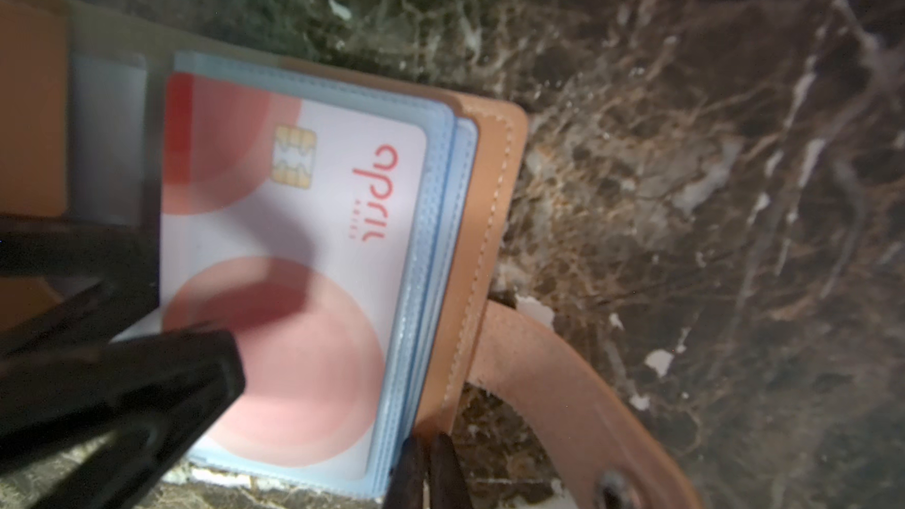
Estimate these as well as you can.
**Question:** does the gripper need to shift right to line up with the white credit card located at column 307, row 235
(Y/N)
**Answer:** N

**Question:** How far ahead along the tool axis is the top blue sleeve located at column 432, row 256 from the TCP in inches?
**Answer:** 0.2

**Question:** What is the up/down distance the TCP must travel in the tool frame to align with the white credit card located at column 307, row 235 in inches?
**Answer:** up: 2.2

**Question:** vertical offset of the top blue sleeve located at column 432, row 256 from the tool axis in the gripper frame in inches?
**Answer:** up: 2.1

**Question:** How far does the arm still need to advance before the fingertips are even with the white credit card located at column 307, row 235 in inches?
**Answer:** 0.3

